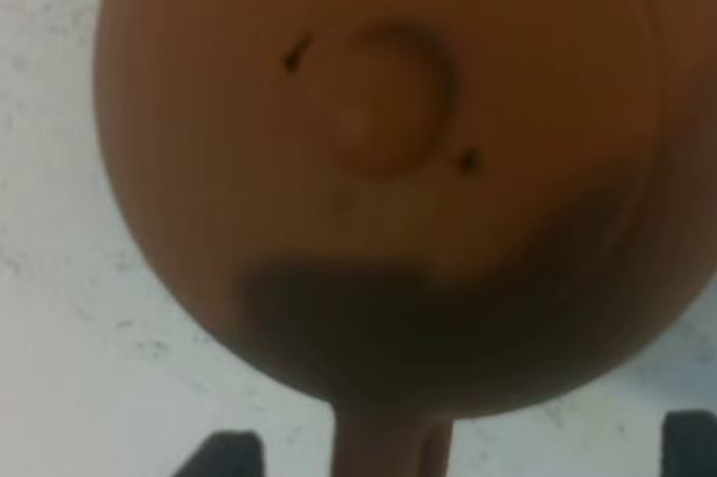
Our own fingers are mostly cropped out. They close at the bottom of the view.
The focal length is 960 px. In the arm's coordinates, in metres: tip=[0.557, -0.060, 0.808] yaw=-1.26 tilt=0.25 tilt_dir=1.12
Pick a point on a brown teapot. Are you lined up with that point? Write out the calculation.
Brown teapot: at (435, 92)
Going straight down, the gripper lands at: (438, 456)
Offset right in the picture ~ 0.000 m
Offset up in the picture ~ 0.045 m
Picture right, in the arm's axes = (cos(yaw), sin(yaw)) = (cos(-1.26), sin(-1.26)) = (0.306, -0.952)
Picture up, in the arm's axes = (-sin(yaw), cos(yaw)) = (0.952, 0.306)
Move = offset right * picture right + offset up * picture up = 0.000 * (0.306, -0.952) + 0.045 * (0.952, 0.306) = (0.043, 0.014) m
Goal = tip + move = (0.557, -0.060) + (0.043, 0.014) = (0.600, -0.046) m
Length of the move = sqrt(0.043**2 + 0.014**2) = 0.045 m
Lined up (within 0.02 m)? 0.045 >= 0.02, so no
